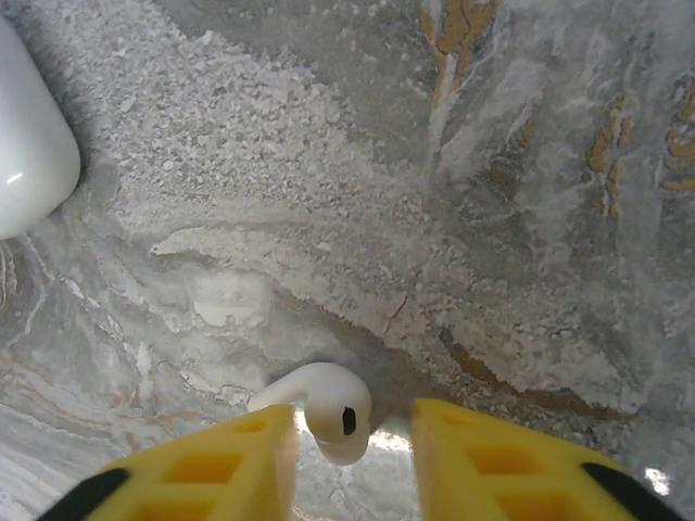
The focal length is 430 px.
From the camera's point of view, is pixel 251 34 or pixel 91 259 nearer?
pixel 251 34

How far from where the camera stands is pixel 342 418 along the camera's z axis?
0.09 m

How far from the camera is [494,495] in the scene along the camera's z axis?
0.186 feet

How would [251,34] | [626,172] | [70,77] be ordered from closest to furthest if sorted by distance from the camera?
[626,172]
[251,34]
[70,77]

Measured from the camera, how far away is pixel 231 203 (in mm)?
106

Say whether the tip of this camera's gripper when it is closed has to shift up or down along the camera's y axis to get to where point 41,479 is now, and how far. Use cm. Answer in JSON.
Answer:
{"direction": "down", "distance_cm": 4.2}

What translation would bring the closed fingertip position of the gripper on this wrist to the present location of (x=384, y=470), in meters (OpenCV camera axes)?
(0.008, 0.015, 0.009)

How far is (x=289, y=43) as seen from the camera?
0.312ft

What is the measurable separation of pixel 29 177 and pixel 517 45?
0.384 ft

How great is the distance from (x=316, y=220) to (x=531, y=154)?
48 millimetres

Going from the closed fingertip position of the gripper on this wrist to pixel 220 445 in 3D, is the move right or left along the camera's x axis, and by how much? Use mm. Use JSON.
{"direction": "left", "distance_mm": 23}

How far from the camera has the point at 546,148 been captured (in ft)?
0.27

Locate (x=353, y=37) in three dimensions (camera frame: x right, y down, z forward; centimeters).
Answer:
(0.1, -4.8, 9.0)

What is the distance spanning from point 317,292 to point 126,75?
0.08 meters

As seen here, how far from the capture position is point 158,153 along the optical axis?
0.11 metres

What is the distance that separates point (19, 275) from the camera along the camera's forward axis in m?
0.14

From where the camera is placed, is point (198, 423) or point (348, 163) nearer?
point (348, 163)

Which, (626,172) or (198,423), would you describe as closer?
(626,172)

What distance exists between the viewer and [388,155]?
9.1cm

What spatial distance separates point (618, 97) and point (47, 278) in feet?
0.52

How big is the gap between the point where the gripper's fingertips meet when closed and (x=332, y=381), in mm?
10

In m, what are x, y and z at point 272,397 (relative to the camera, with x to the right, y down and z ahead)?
(-0.020, 0.035, 0.107)

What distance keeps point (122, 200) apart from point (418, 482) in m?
0.10

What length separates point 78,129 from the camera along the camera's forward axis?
12.0 centimetres

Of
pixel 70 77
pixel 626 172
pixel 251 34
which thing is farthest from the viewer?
pixel 70 77

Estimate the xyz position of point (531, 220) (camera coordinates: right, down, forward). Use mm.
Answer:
(36, -8, 83)

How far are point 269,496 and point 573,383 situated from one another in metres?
0.06
